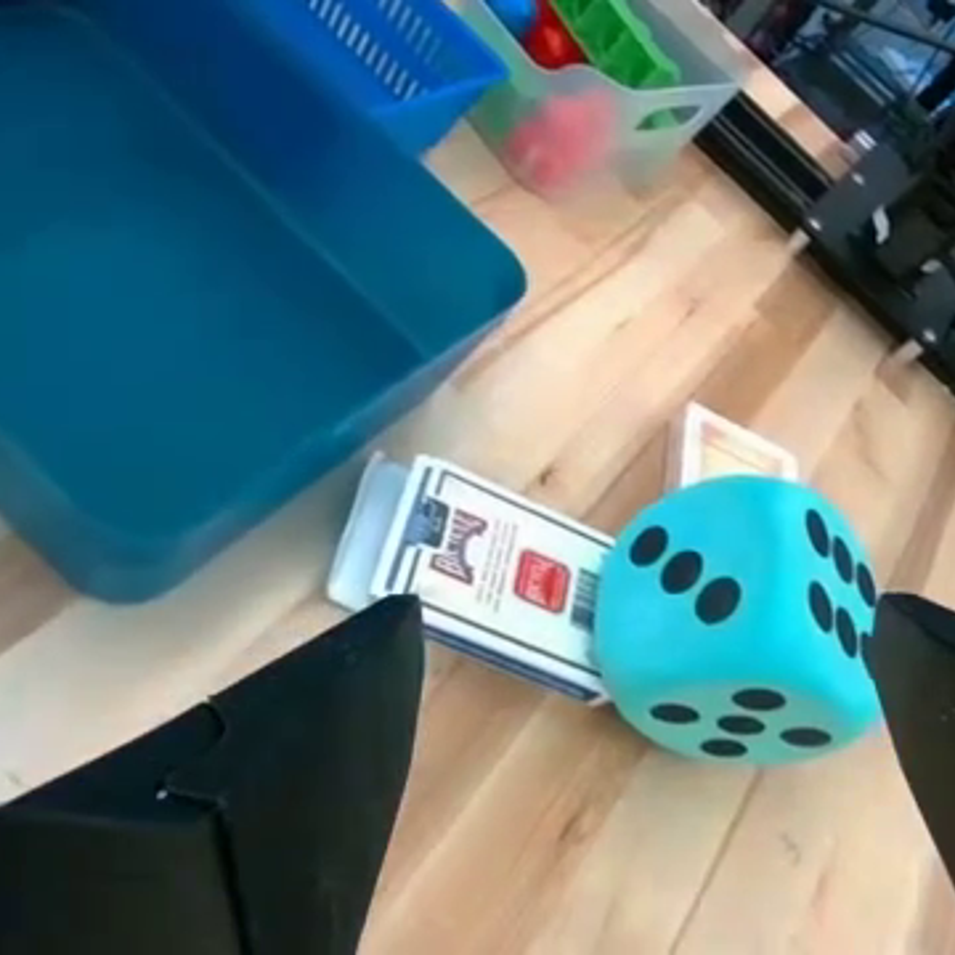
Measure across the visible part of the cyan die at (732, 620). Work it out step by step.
True size ≈ 10.4 cm
Edges: (726, 477), (739, 763)
Size in the image = √((739 - 726)² + (763 - 477)²) = 286 px
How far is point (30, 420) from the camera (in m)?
0.28
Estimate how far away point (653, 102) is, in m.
0.44
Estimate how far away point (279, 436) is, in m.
0.32
